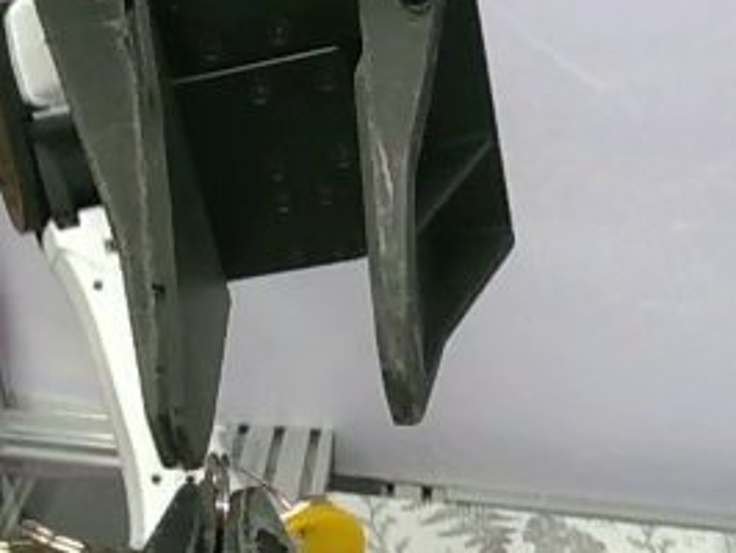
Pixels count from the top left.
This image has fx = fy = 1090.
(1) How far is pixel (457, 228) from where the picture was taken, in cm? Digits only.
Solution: 23.4
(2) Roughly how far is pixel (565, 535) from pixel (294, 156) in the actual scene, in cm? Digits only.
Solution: 62.7
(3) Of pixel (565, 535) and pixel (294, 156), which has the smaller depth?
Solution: pixel (294, 156)
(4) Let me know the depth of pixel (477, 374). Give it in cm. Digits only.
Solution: 86.1
